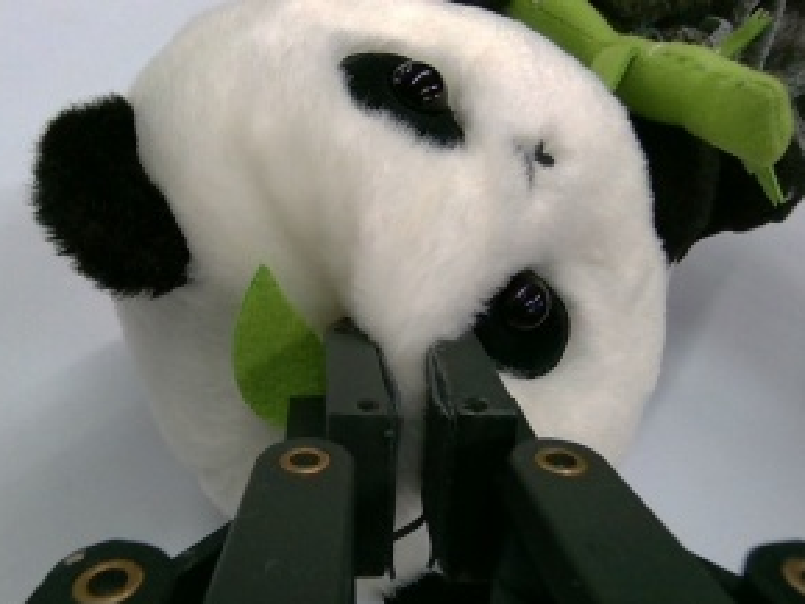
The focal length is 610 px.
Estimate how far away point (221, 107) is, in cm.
10.2
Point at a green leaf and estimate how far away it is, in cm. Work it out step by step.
Location: (274, 346)
Edge pixels: (235, 375), (304, 322)
Span in pixels = sqrt((304 - 235)**2 + (375 - 322)**2) = 87 px
Real span ~ 1.5 cm
Distance = focal length * real span / span in pixels = 610 * 1.5 / 87 = 10.5 cm
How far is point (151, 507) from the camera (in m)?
0.165
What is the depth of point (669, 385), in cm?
26.7
